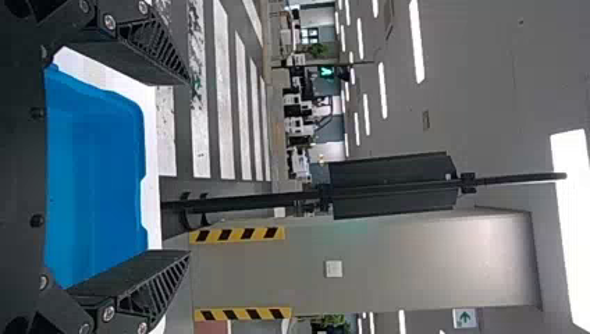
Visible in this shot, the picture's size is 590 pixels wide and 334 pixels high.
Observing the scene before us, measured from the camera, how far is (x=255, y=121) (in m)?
5.483

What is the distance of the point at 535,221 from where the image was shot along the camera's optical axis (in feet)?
7.283

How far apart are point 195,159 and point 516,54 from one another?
2805 mm

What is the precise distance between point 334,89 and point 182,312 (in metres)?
6.390

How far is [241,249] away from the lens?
2440 millimetres

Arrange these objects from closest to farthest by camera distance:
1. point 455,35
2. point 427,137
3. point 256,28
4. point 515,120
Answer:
1. point 515,120
2. point 455,35
3. point 427,137
4. point 256,28

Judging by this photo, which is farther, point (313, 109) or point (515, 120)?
point (313, 109)

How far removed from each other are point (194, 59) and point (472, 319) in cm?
385.1

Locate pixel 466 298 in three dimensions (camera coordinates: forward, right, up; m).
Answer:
(2.275, 1.268, -1.010)

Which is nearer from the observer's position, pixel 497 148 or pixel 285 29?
pixel 497 148

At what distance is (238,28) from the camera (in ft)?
15.269

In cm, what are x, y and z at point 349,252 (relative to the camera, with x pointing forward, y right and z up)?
(237.1, 39.4, -68.3)

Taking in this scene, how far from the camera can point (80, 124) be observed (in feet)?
1.480

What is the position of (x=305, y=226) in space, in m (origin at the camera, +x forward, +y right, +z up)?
(2.418, 0.045, -0.484)

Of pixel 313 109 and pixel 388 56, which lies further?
pixel 313 109

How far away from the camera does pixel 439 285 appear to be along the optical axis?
7.542 feet

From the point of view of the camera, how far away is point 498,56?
2.596m

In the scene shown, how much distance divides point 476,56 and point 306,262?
2.556 meters

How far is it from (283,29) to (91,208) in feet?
25.292

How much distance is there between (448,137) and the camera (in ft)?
12.095

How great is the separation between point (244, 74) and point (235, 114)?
3.324 feet

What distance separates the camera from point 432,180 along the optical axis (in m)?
1.684

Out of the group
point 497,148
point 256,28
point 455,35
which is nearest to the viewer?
point 497,148
